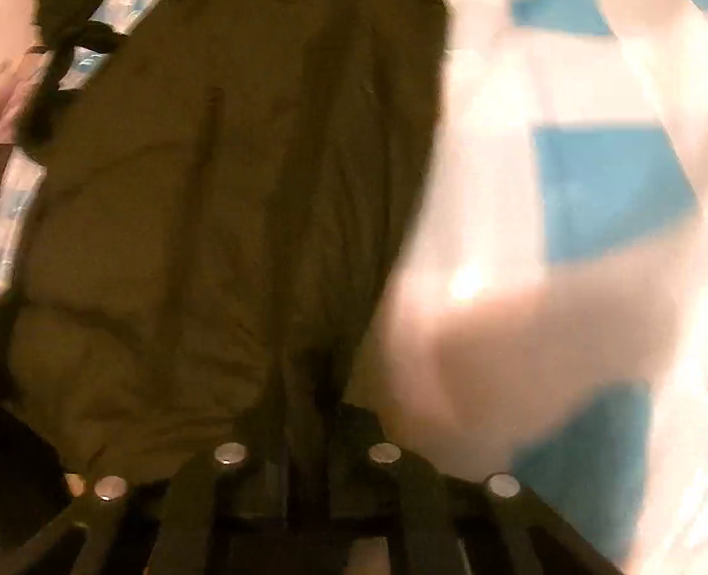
Operator: How far from the camera would you say the spot at 215,460 is, in m?
Robot: 0.076 meters
Operator: What distance is the spot at 192,520 from the camera at, in m?
Robot: 0.057 meters
Operator: Say which is more distant from the camera: the spot at 155,496 or the spot at 148,2.
Robot: the spot at 148,2
Operator: Straight-line distance, the spot at 192,520 to the spot at 7,111, in m?
Robot: 0.812 meters
Operator: Between the spot at 148,2 and the spot at 32,172, what's the distance, in m?
Robot: 0.390 meters
Operator: I'm wondering how far the spot at 155,496 is from the spot at 31,182. Use m.
Robot: 0.657 meters
